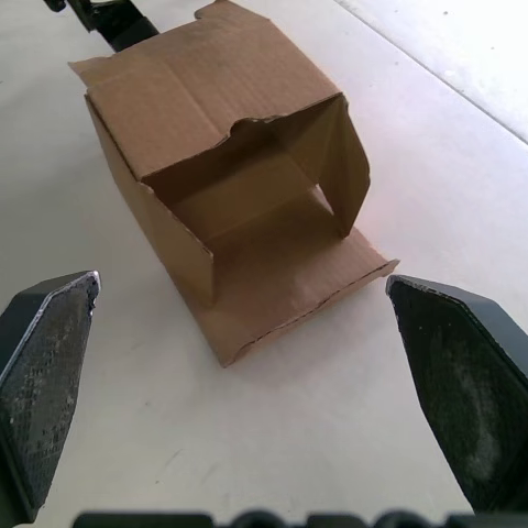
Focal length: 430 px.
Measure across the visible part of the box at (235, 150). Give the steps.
Actual span ≈ 16.0 cm
Opposite edges: (168, 32), (325, 306)
Span in pixels = √((325 - 168)² + (306 - 32)²) = 316 px
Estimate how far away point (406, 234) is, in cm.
23.4
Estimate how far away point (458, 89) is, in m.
0.288
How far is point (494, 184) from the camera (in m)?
0.247
